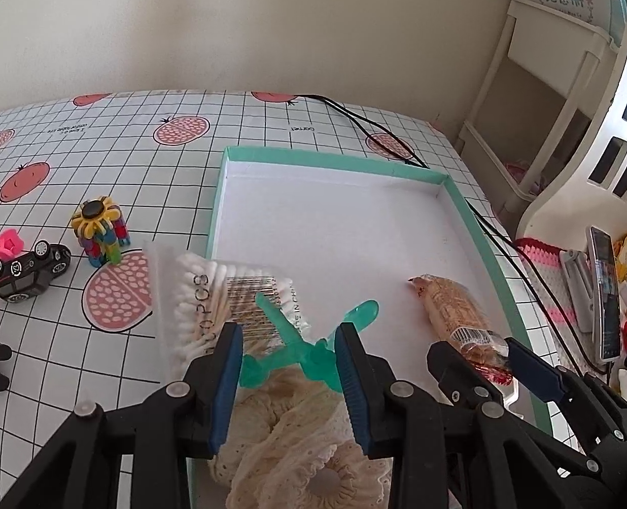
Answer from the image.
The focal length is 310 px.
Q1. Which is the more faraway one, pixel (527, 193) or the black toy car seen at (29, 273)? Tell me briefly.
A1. Probably pixel (527, 193).

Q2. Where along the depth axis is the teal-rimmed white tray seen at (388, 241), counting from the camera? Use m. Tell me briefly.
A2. Estimated at 0.263 metres.

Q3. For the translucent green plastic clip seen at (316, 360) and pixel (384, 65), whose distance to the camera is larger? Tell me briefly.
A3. Pixel (384, 65) lies farther out.

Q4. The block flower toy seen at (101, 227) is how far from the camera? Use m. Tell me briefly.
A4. It's about 0.170 metres away.

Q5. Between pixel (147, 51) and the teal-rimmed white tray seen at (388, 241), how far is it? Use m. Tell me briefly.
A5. Best guess: 0.463 metres.

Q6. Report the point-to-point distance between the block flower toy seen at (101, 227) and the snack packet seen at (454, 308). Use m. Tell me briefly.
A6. Looks like 0.237 metres.

